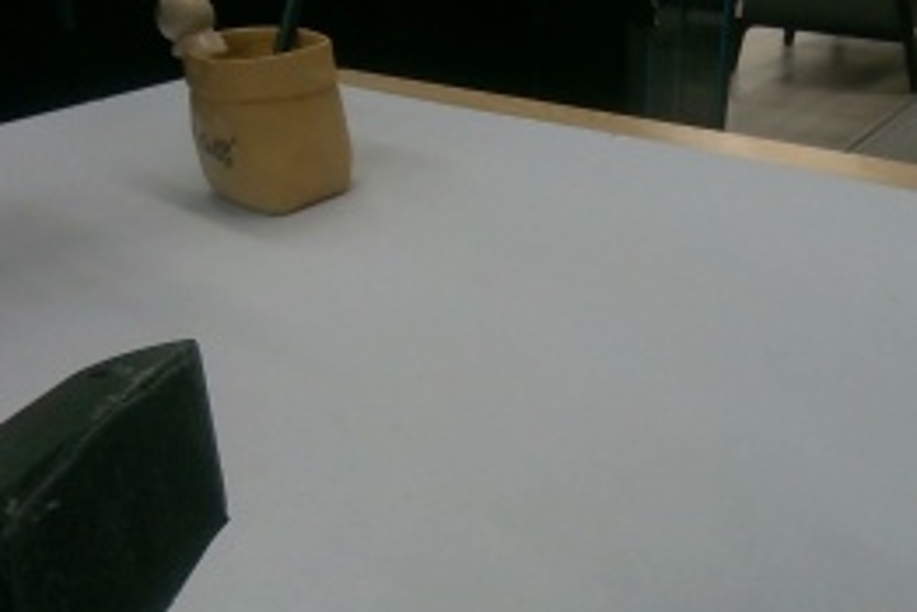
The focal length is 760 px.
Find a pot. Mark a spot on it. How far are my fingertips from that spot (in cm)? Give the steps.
Where the fingertips would meet: pixel (601, 428), depth ≈ 11.2 cm
Pot: pixel (267, 113), depth ≈ 36.3 cm
Forward = object depth - fingertip depth = 36.3 - 11.2 = 25.1 cm
Right of the fingertips ≈ -14.0 cm
Down from the fingertips ≈ -13.6 cm
Total distance = √(forward² + right² + down²) = √(25.1² + (-14.0)² + (-13.6)²) = 31.8 cm
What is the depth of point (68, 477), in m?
0.063
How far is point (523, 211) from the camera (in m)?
0.384
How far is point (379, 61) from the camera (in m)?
1.378
